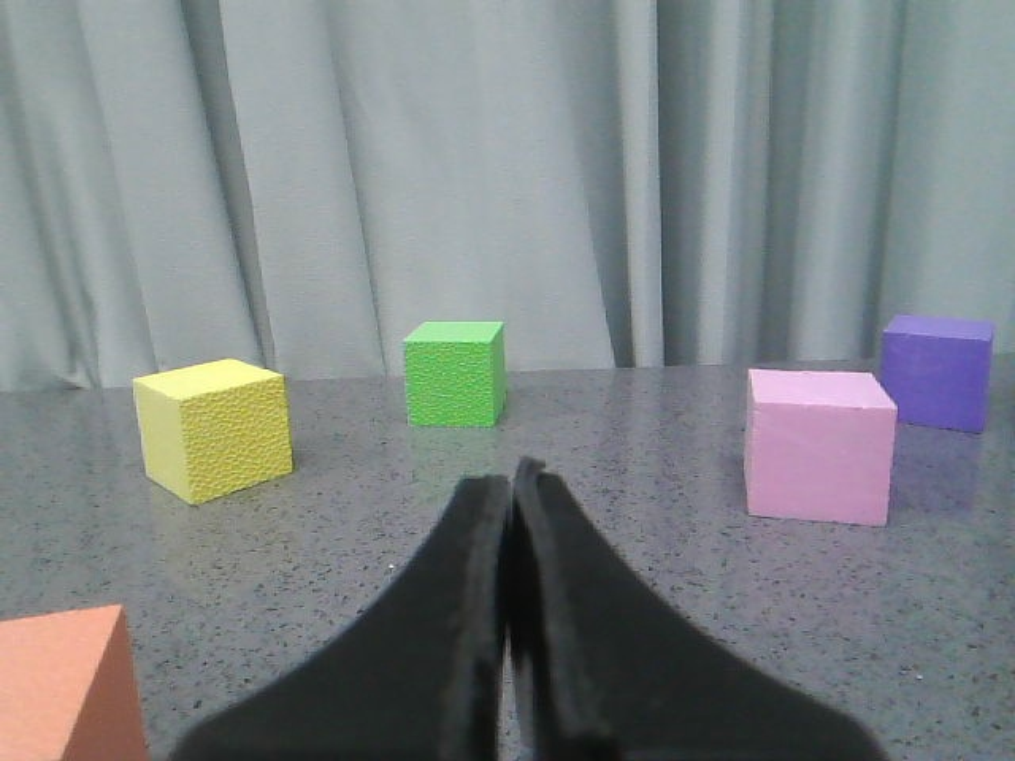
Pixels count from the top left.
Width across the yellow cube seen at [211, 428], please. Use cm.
8.7 cm.
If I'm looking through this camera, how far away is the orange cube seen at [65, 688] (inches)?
7.1 in.
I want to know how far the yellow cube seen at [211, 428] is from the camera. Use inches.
16.4 in.
